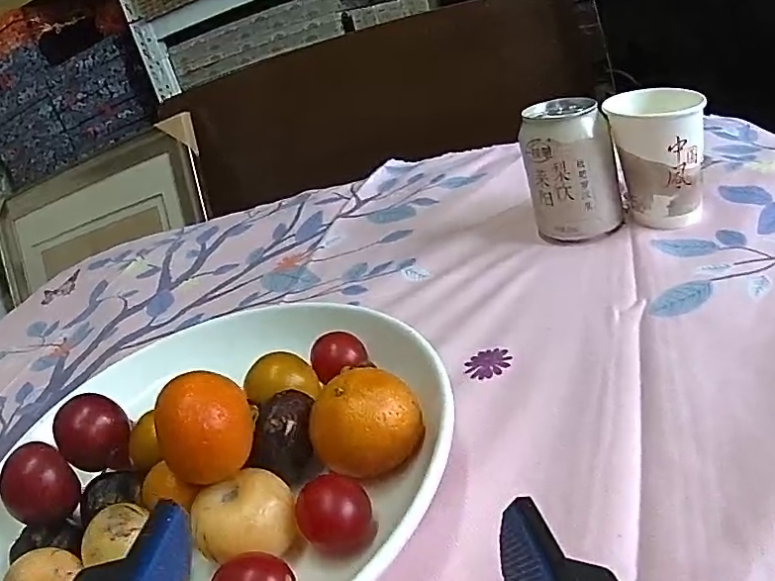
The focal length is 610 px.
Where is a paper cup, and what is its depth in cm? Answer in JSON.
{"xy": [654, 125], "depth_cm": 32.6}
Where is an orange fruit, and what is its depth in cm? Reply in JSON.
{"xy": [369, 429], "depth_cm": 24.1}
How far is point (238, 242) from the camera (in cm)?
60.0
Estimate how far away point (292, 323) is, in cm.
35.8
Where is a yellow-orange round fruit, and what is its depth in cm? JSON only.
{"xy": [281, 370], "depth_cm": 29.3}
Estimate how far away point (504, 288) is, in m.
0.375
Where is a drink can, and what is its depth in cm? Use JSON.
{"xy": [567, 146], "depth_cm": 36.0}
